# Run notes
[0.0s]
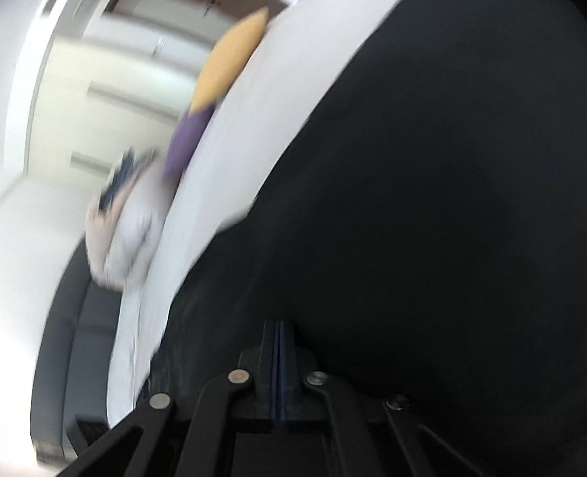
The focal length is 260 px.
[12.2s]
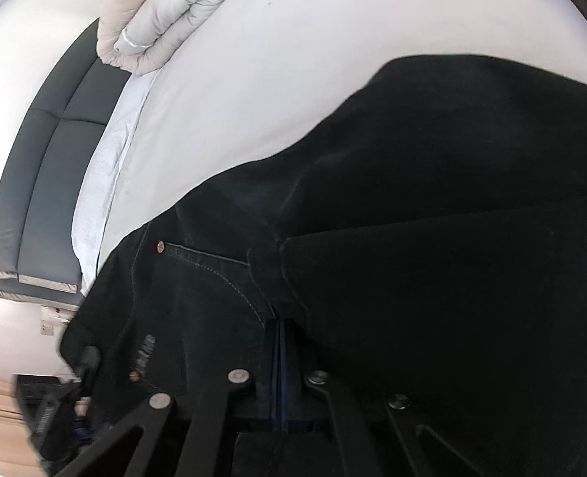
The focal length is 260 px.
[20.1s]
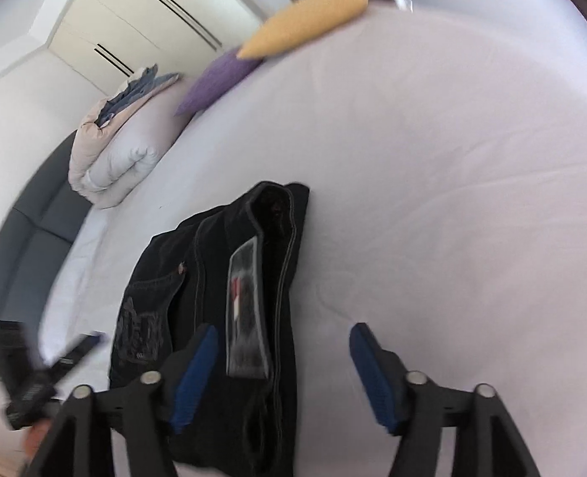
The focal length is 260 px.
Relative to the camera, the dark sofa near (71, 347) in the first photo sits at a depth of 1.15 meters.
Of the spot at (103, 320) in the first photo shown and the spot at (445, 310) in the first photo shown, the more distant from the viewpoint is the spot at (103, 320) in the first photo shown.
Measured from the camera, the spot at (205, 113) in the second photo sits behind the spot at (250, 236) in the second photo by 0.11 meters.
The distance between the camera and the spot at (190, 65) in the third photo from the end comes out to 2.58 meters.
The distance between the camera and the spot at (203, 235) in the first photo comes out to 0.44 meters.
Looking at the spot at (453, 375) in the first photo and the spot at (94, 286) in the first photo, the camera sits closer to the spot at (453, 375) in the first photo.
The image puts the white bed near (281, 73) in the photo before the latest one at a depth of 0.19 meters.
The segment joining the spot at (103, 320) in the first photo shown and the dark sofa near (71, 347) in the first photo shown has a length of 0.34 meters.
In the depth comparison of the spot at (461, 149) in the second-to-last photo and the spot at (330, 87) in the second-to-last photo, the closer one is the spot at (461, 149) in the second-to-last photo.
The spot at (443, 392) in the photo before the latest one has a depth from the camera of 0.07 meters.
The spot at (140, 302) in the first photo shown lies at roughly 1.29 meters from the camera.
